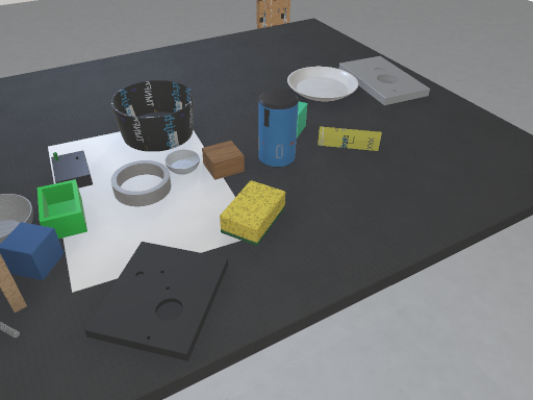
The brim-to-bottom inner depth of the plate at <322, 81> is 0.017 m.
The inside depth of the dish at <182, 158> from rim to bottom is 0.017 m.
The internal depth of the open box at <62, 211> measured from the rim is 0.032 m.
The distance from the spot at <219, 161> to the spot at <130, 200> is 0.155 m.
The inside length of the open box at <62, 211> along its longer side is 0.071 m.
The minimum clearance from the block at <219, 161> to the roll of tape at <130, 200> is 0.069 m.
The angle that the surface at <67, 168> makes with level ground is 0°.
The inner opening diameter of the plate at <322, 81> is 0.153 m.
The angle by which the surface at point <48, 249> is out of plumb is 0°.
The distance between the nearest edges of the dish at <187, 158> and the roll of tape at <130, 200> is 0.008 m.
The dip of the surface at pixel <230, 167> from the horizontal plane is 90°.
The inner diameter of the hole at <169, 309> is 0.033 m.
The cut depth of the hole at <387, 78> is 0.016 m.
